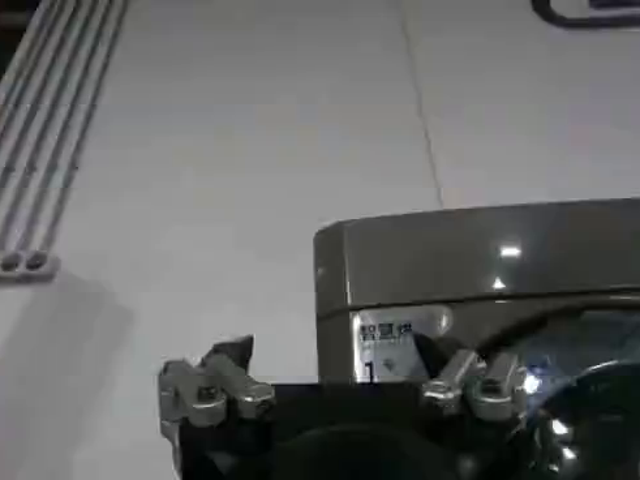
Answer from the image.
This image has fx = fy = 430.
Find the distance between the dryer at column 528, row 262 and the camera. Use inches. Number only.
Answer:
21.6
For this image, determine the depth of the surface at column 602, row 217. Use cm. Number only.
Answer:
57.2
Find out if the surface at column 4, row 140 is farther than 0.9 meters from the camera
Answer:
Yes.
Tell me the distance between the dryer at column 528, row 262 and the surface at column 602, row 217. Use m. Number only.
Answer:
0.128
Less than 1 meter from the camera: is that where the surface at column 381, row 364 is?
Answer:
Yes.
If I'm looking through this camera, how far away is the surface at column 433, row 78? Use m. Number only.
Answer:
1.994
